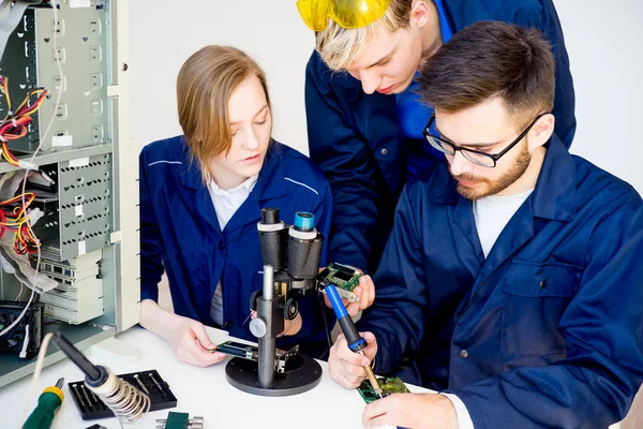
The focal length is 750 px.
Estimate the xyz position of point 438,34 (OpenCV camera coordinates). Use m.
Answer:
(0.30, -0.46, 1.89)

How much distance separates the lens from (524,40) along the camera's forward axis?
158 cm

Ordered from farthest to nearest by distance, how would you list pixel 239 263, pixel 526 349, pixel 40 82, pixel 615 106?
pixel 615 106, pixel 239 263, pixel 526 349, pixel 40 82

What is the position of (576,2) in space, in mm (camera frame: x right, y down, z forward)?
(1086, -903, 3182)

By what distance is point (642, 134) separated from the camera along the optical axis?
10.5 ft

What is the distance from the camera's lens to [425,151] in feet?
6.98

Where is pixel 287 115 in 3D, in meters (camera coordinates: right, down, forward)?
(-0.16, -0.48, 3.59)

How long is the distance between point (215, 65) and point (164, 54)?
203cm

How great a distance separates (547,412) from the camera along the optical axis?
1.33 m

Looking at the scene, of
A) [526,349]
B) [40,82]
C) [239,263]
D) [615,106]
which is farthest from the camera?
[615,106]

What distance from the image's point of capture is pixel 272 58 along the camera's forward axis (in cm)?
363

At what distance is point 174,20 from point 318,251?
2.66m

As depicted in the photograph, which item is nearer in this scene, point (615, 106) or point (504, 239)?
point (504, 239)

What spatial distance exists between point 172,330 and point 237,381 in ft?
0.76

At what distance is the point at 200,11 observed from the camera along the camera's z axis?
3.69 metres

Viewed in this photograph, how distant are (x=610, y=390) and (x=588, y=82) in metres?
2.14

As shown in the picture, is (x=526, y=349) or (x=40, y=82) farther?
(x=526, y=349)

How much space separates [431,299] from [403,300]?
0.22 ft

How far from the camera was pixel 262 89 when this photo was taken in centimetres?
191

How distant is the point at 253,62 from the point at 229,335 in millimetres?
706

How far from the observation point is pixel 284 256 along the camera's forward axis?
143 centimetres

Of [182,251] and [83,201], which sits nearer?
[83,201]

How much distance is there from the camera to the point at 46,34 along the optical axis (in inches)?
51.9
